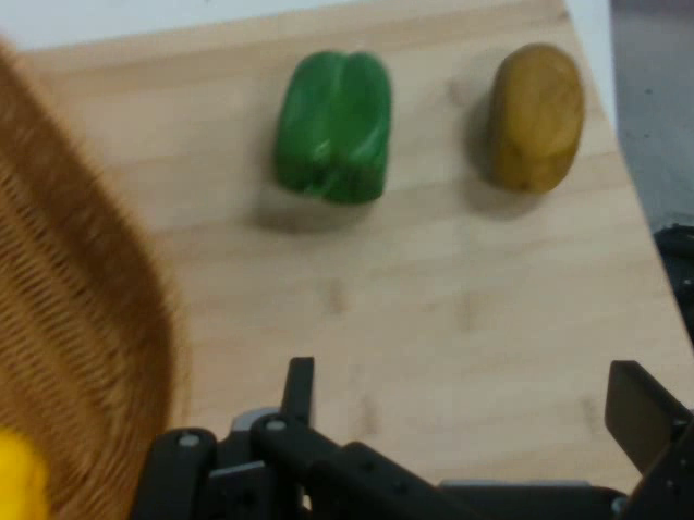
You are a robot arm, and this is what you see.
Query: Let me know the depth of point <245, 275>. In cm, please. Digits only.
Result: 38.4
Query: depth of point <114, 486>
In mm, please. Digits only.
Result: 341
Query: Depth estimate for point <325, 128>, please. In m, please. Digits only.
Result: 0.344
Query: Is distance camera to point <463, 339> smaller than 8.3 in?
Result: No.
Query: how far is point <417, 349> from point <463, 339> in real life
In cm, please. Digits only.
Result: 2.7
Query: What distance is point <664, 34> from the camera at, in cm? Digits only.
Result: 116.2
